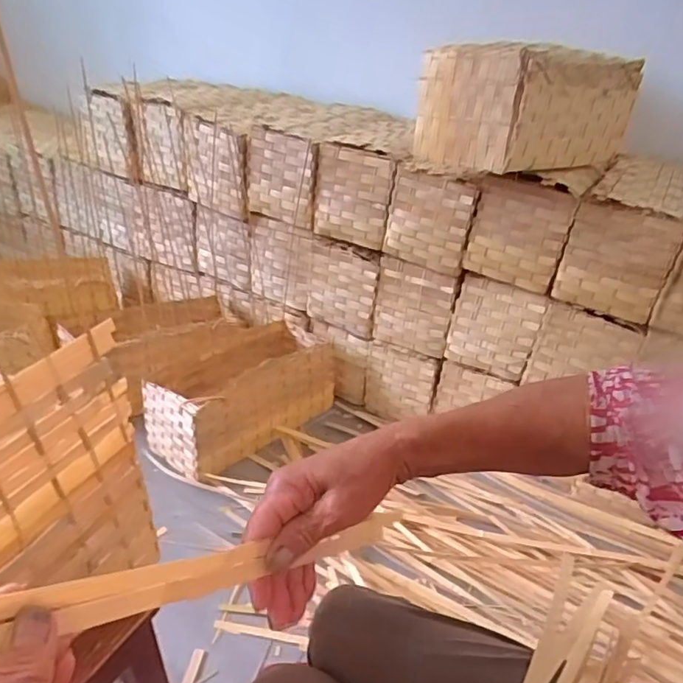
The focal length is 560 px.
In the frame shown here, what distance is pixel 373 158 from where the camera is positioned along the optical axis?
1183 mm

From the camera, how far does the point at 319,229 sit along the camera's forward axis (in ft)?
4.320

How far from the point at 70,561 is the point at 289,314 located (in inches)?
39.76

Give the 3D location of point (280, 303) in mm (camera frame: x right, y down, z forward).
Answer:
(-159, -96, 1477)

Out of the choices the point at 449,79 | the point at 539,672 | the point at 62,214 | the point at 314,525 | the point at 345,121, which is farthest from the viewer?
the point at 62,214

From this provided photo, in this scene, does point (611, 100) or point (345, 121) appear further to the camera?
point (345, 121)

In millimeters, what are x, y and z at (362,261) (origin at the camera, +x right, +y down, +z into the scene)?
(47, -179, 1291)

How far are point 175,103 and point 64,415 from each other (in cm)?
116.1

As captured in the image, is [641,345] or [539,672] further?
[641,345]

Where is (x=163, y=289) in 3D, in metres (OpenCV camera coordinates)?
(-0.513, -0.147, 1.643)

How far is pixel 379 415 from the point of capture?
4.646 feet

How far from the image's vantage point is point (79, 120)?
1.543 meters

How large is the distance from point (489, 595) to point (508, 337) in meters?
0.520

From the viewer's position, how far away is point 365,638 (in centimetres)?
44.6

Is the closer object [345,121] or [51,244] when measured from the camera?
[345,121]

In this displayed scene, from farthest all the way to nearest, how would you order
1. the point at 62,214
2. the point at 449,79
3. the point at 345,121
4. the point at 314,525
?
the point at 62,214, the point at 345,121, the point at 449,79, the point at 314,525

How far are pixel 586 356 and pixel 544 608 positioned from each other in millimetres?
491

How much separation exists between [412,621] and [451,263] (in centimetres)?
83.8

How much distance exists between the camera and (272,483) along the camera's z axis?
0.388 m

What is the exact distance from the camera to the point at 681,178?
113.4cm

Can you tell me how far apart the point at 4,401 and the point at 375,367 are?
3.469 ft

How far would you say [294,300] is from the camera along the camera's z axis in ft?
4.738

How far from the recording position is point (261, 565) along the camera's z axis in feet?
1.219
